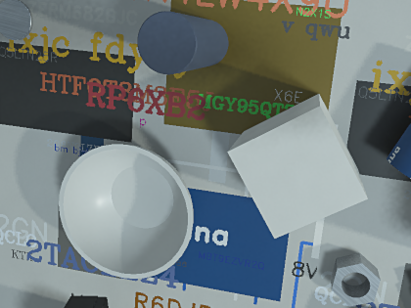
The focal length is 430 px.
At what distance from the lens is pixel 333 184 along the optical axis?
0.208 m

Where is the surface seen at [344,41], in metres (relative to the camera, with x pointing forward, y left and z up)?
(0.238, -0.079, 0.064)

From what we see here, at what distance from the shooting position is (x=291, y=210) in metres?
0.217

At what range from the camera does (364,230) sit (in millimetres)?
262

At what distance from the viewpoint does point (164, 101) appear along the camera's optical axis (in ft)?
0.895

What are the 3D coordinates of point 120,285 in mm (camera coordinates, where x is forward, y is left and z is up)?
(315, 59, -92)

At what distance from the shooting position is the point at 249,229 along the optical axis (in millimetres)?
281

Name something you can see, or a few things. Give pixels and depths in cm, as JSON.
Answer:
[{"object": "block", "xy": [298, 167], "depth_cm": 21.0}, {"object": "coin", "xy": [14, 20], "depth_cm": 28.2}, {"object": "cylinder", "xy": [180, 42], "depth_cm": 18.8}, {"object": "nut", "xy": [358, 290], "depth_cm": 26.6}, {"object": "bowl", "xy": [126, 210], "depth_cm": 29.4}]

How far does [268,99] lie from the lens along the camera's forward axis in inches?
10.10

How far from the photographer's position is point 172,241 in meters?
0.277

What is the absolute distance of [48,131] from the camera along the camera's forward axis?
29.8 cm
